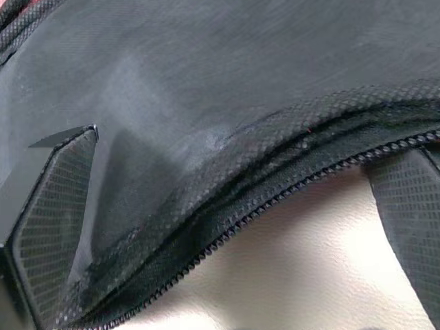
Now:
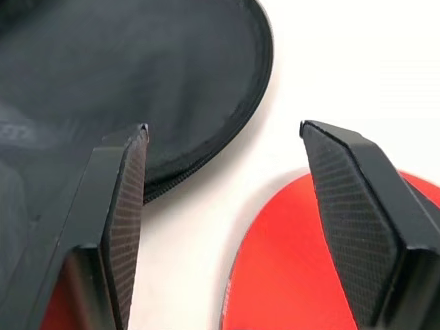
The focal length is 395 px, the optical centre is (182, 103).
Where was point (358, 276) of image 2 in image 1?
on the gripper
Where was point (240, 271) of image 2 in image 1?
out of view
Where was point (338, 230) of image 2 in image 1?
on the gripper
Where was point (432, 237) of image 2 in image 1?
on the gripper
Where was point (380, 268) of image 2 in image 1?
on the gripper
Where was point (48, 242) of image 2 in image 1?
on the gripper
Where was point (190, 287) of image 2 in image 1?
out of view
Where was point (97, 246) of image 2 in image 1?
on the gripper
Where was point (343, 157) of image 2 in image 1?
on the gripper
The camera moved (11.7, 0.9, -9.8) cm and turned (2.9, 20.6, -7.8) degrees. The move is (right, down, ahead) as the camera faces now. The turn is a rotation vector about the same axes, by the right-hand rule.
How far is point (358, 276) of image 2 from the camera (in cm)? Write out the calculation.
In image 1: it moves with the camera, so can't triangulate
Depth by eye ~ 7.3 cm
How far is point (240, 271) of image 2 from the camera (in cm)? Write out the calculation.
In image 1: out of view, so can't triangulate
Depth by eye ~ 17.7 cm
